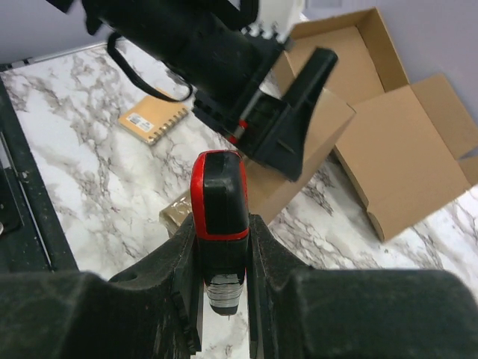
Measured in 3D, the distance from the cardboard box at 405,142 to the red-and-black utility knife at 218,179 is 0.58 m.
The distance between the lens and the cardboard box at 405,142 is 0.56 m.
